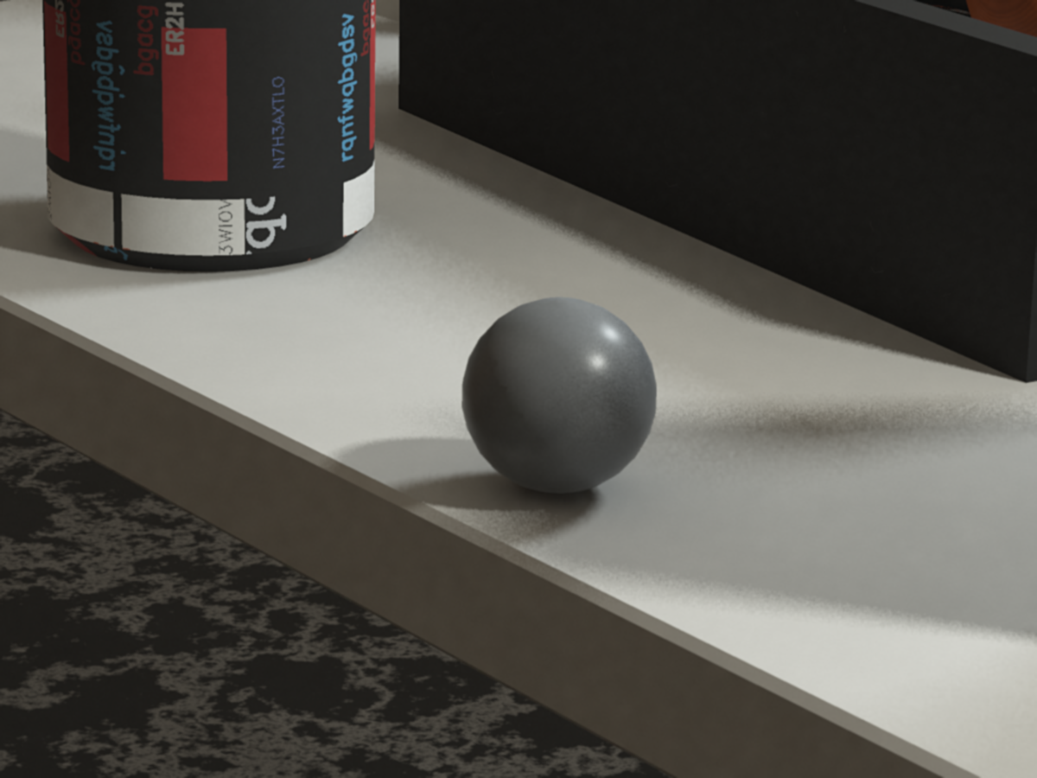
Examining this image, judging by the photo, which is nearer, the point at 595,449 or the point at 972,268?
the point at 595,449

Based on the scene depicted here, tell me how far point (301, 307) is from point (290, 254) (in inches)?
1.28

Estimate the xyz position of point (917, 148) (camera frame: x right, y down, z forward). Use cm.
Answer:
(9.4, -5.7, 76.3)

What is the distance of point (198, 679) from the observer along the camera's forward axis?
2.49 meters

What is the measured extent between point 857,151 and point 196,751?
164.1cm

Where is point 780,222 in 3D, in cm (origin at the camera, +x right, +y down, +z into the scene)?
(6.6, -4.2, 81.7)

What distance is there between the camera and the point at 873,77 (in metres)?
0.77

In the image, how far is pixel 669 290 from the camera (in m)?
0.81

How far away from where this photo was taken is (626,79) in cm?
87.0

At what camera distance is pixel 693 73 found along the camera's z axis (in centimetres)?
84.1

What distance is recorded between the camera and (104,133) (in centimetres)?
80.3

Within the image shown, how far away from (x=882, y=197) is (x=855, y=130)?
1.9cm

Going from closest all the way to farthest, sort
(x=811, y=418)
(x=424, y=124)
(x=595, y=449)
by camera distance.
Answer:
1. (x=595, y=449)
2. (x=811, y=418)
3. (x=424, y=124)

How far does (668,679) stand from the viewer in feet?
1.96

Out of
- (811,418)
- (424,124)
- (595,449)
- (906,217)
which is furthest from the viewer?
(424,124)

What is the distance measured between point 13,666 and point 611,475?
1903mm

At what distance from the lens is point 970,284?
2.471 ft

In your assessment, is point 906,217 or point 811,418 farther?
point 906,217

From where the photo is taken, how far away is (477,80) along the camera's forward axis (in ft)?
3.09

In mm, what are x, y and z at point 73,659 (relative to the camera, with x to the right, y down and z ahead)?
(-345, 209, 2520)

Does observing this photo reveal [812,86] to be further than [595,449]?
Yes

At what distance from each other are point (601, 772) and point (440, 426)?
1.66 metres

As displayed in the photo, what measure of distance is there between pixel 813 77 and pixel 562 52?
0.391 ft
